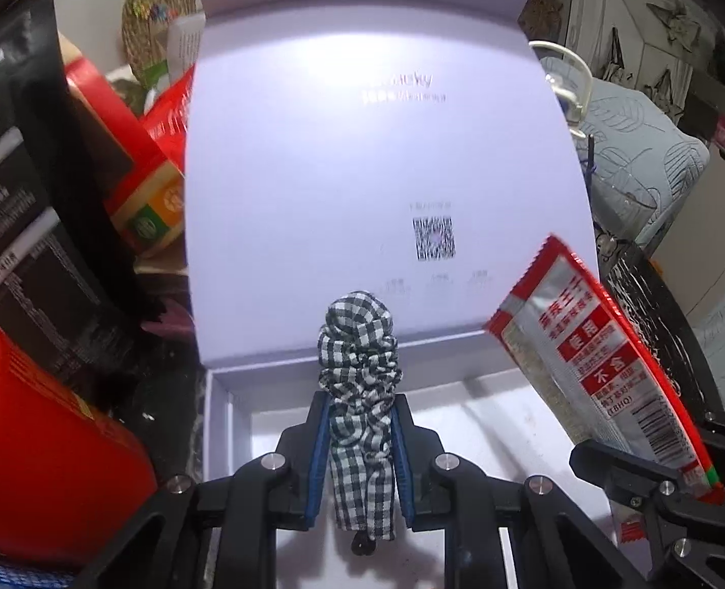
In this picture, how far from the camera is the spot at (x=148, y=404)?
approx. 0.168m
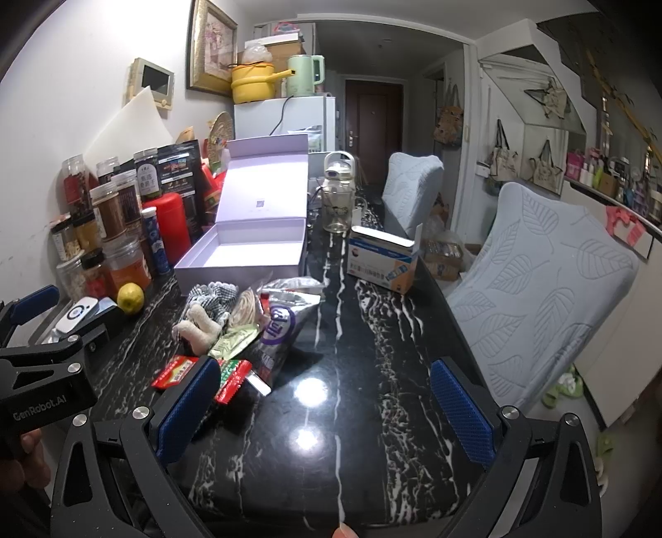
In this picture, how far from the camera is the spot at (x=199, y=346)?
approx. 0.280m
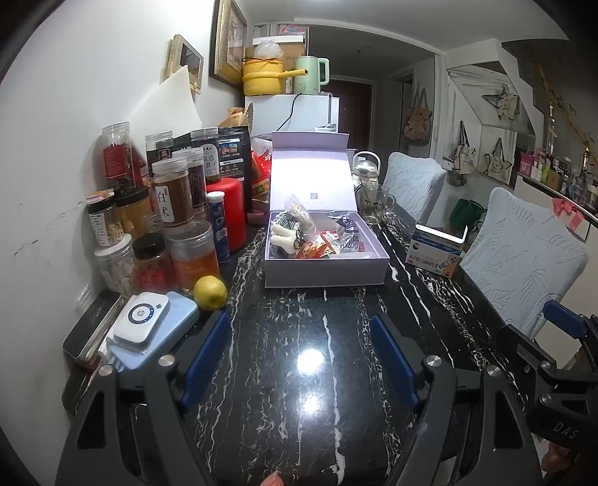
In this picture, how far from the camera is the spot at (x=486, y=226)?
approx. 0.587m
